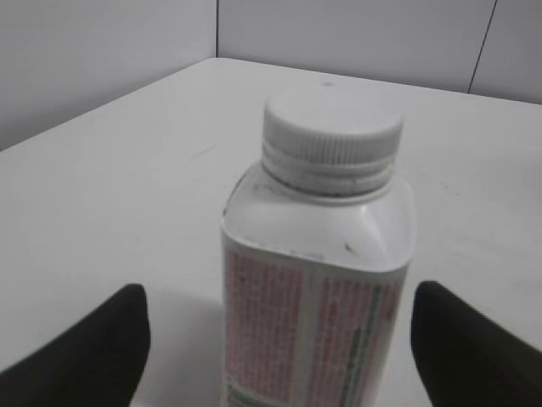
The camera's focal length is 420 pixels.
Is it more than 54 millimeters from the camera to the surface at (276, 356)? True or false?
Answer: true
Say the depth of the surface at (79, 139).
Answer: Judging by eye, the surface at (79, 139) is 392 millimeters from the camera.
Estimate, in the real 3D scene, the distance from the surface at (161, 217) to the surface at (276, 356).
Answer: Between the surface at (161, 217) and the surface at (276, 356), the distance is 180 millimeters.
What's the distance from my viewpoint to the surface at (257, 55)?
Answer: The image puts the surface at (257, 55) at a depth of 674 millimeters.
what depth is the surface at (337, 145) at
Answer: Relative to the camera, the surface at (337, 145) sits at a depth of 105 millimeters.
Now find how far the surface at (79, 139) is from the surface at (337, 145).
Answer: The segment joining the surface at (337, 145) and the surface at (79, 139) has a length of 351 millimeters.
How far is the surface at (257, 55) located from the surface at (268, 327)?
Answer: The distance of the surface at (257, 55) from the surface at (268, 327) is about 615 millimeters.
